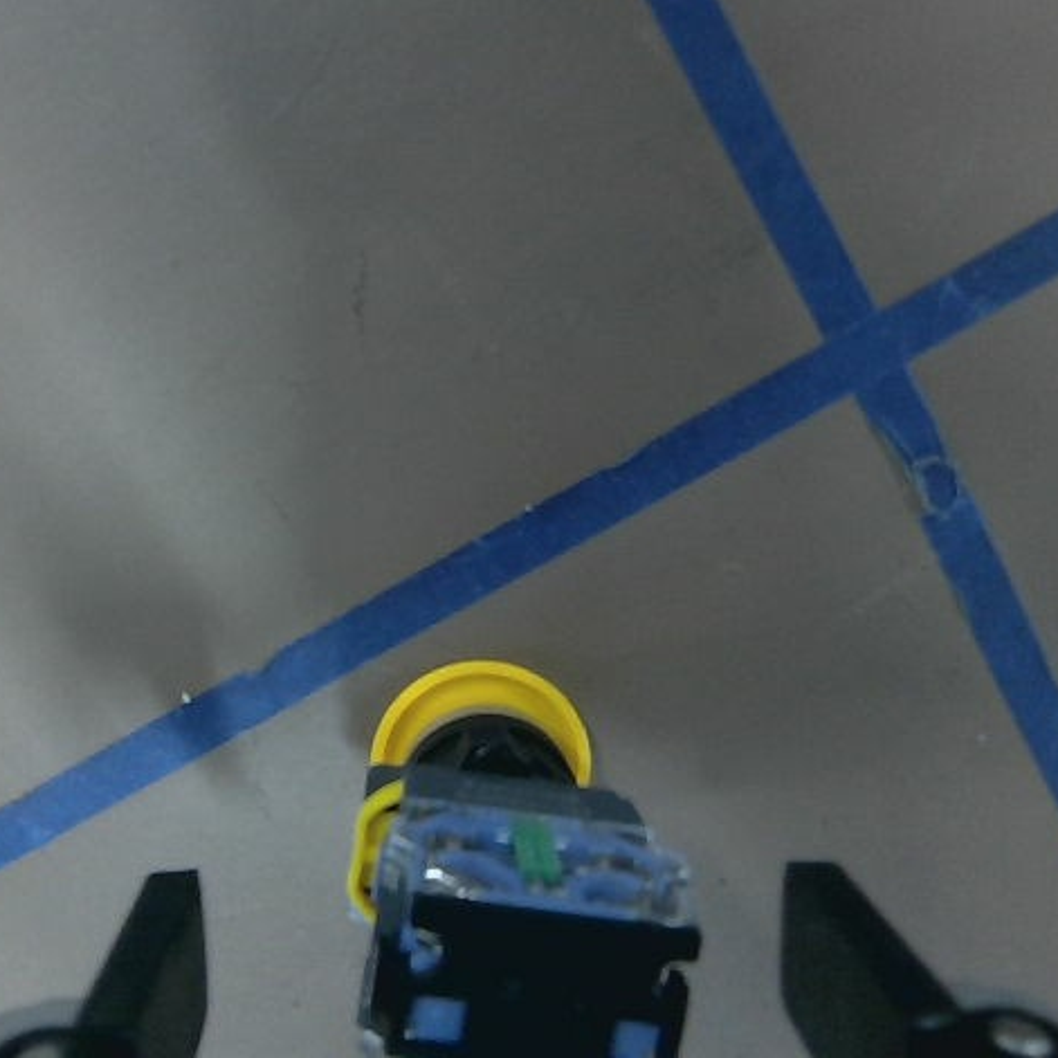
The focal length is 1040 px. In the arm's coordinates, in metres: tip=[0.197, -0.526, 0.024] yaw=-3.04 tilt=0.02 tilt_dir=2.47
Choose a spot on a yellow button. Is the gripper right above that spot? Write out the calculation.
Yellow button: at (477, 722)
Going straight down, the gripper lands at: (472, 814)
Error right in the picture ≈ -0.001 m
Error up in the picture ≈ 0.024 m
Picture right, in the arm's axes = (cos(yaw), sin(yaw)) = (cos(-3.04), sin(-3.04)) = (-0.995, -0.101)
Picture up, in the arm's axes = (-sin(yaw), cos(yaw)) = (0.101, -0.995)
Move = error right × picture right + error up × picture up = -0.001 × (-0.995, -0.101) + 0.024 × (0.101, -0.995) = (0.003, -0.024) m
New position = tip + move = (0.197, -0.526) + (0.003, -0.024) = (0.200, -0.550) m
Length of the move = √(0.003² + (-0.024)²) = 0.024 m
Lined up (within 0.02 m)? 0.024 ≥ 0.02, so no
